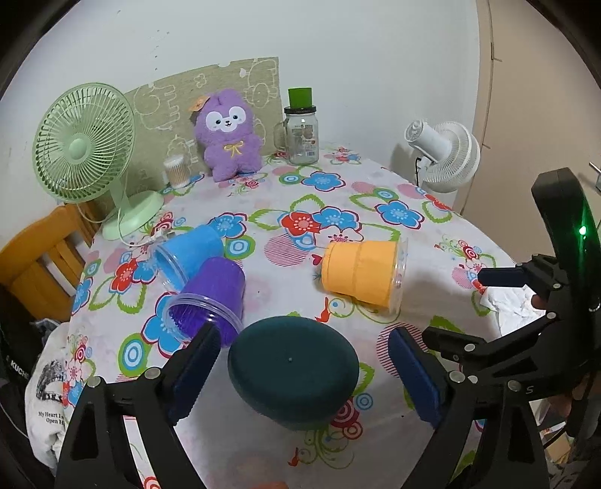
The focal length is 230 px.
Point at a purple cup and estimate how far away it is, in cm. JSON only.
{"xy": [210, 301], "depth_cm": 17.0}
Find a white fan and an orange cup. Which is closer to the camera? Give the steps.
White fan: at (447, 154), depth ≈ 62.5 cm
Orange cup: at (363, 273), depth ≈ 20.7 cm
Depths: 20.7 < 62.5
Closer to the camera: orange cup
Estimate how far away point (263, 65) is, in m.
0.422
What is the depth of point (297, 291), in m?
0.259
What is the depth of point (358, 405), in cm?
16.8
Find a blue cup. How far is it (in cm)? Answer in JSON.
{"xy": [190, 254], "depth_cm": 23.5}
